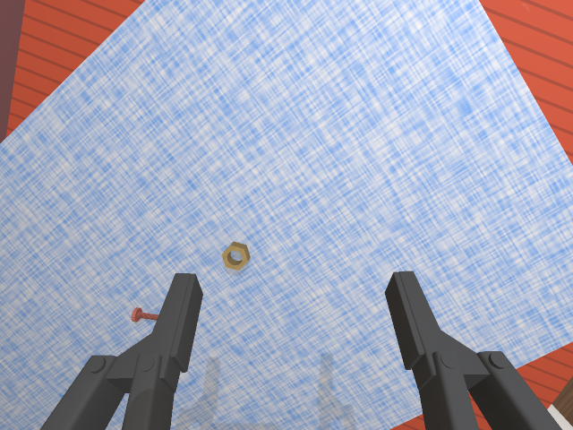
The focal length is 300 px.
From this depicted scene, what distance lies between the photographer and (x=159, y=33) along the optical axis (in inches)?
8.61

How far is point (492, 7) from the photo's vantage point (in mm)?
198

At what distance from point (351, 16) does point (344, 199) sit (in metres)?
0.13

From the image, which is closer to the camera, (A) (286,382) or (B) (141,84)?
(B) (141,84)

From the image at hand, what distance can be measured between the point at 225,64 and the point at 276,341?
0.23m

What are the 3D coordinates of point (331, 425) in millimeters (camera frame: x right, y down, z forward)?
(42, 197, 282)

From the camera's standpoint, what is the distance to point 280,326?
26.4cm

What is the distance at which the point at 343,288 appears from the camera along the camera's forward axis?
250 millimetres

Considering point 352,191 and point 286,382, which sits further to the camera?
point 286,382

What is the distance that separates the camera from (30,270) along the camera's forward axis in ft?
0.89

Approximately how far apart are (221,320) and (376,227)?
0.15 m

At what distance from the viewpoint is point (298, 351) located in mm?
268

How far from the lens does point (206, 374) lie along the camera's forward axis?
0.28 metres

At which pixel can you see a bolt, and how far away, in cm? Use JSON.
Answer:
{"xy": [141, 314], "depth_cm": 26.4}

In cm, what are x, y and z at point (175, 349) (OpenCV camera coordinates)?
(-3.5, 4.3, 9.7)

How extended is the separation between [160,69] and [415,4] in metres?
0.18

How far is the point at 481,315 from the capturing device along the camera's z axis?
246 millimetres

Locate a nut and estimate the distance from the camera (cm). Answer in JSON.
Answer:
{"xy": [231, 261], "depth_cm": 24.8}
